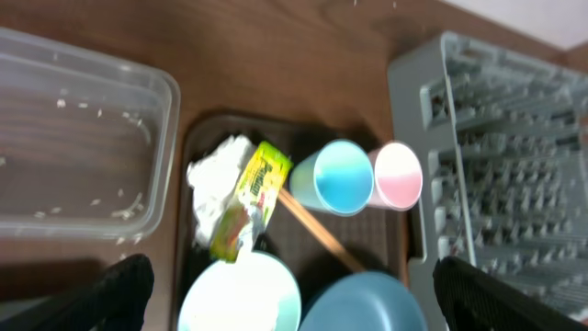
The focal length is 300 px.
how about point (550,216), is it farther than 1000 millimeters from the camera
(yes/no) no
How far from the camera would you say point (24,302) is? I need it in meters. 0.250
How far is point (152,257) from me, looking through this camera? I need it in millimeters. 300
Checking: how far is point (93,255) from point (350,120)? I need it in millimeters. 352
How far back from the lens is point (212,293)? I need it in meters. 0.295
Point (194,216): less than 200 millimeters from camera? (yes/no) no
